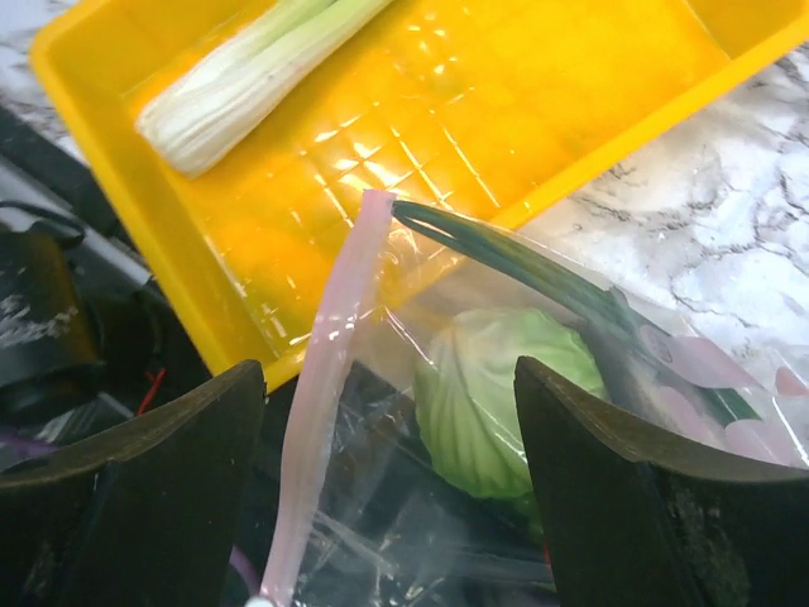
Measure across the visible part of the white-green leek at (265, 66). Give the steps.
Real span ≈ 4.4 cm
Edge pixels: (237, 34), (288, 92)
Span in pixels = √((288 − 237)² + (92 − 34)²) = 77 px
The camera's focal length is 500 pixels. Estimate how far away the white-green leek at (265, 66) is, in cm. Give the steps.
Depth = focal length × real span ÷ span in pixels = 500 × 4.4 ÷ 77 = 28.6 cm
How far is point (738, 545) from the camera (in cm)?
5.2
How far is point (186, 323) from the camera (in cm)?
26.6
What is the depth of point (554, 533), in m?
0.109
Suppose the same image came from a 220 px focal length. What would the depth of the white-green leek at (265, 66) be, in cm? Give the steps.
Depth = focal length × real span ÷ span in pixels = 220 × 4.4 ÷ 77 = 12.6 cm
